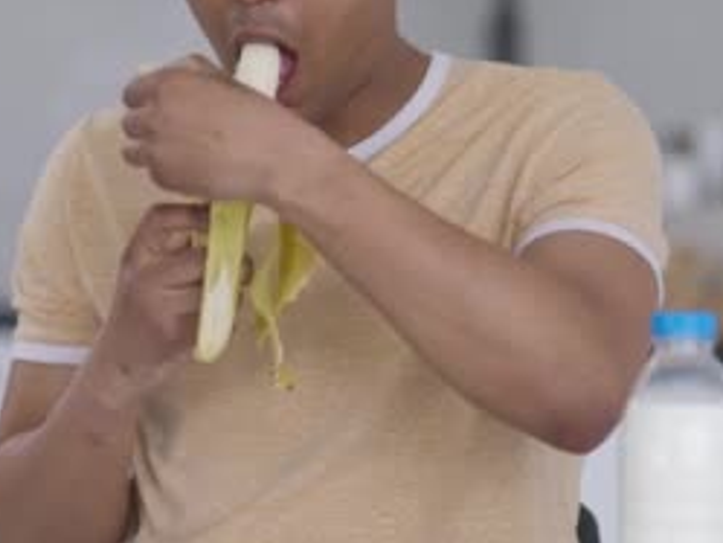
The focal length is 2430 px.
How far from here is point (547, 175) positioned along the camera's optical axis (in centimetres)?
164

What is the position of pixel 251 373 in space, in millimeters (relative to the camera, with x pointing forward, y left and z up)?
(1684, 76, -70)

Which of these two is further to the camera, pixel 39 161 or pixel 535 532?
pixel 39 161

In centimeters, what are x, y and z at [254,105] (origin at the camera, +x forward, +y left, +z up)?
(135, 6, 9)

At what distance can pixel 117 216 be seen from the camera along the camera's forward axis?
1774 mm

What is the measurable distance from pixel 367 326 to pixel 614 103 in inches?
9.0

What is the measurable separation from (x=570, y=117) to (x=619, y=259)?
162mm

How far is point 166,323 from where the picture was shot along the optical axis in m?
1.45

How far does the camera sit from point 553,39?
4.18 metres

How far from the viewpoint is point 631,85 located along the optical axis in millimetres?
3886

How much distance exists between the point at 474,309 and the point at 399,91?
0.36 m

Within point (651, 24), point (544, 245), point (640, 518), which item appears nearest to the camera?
point (640, 518)

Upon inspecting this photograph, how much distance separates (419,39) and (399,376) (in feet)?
9.53

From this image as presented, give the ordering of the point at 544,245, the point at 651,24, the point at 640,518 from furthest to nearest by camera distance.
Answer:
the point at 651,24, the point at 544,245, the point at 640,518

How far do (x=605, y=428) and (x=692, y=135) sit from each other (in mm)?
2074

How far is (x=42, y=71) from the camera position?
4438mm

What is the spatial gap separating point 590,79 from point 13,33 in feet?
9.34

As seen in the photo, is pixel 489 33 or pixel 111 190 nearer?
pixel 111 190

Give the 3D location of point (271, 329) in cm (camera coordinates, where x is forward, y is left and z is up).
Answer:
(142, 5, -3)

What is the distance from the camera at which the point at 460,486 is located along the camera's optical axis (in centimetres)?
165

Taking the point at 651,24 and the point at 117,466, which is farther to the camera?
the point at 651,24

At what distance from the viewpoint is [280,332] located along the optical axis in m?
1.67

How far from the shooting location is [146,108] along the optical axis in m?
1.36
